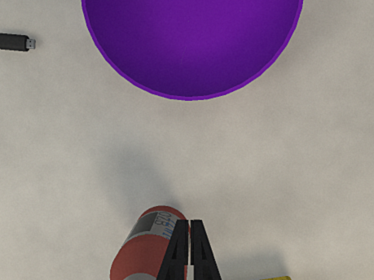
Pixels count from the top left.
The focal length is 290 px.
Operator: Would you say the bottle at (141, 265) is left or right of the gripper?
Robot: Left.
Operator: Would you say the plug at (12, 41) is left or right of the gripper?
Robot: Left.
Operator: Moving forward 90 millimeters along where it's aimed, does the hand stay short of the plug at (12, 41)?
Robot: Yes.
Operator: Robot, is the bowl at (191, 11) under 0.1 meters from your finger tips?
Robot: No.
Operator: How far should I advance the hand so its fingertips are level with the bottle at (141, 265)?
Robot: 0.030 meters.
